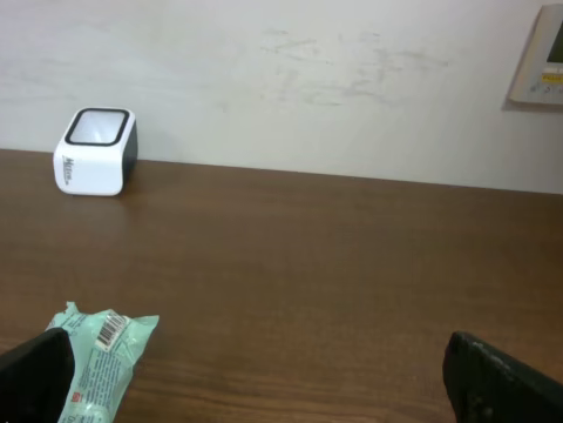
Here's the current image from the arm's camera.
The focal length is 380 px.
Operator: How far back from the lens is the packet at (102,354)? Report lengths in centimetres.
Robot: 24.4 cm
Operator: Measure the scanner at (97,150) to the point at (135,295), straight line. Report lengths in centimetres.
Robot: 23.3 cm
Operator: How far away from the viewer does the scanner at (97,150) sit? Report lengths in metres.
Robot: 0.485 m
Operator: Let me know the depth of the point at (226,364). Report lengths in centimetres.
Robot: 29.4 cm
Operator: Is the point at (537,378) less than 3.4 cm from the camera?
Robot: no
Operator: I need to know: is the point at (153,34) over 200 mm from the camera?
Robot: yes
